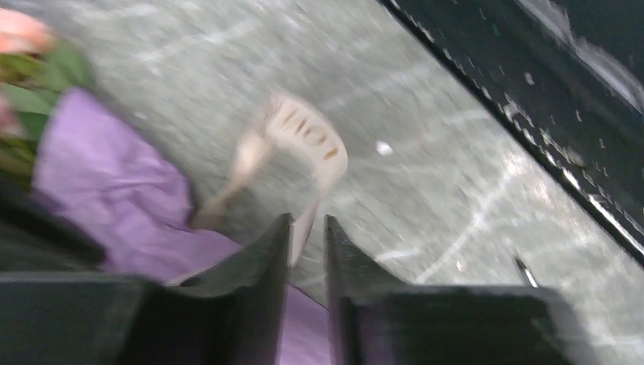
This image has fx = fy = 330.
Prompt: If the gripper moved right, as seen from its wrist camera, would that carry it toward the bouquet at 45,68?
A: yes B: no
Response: B: no

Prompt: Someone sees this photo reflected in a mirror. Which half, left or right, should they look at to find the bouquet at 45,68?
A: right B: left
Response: A: right

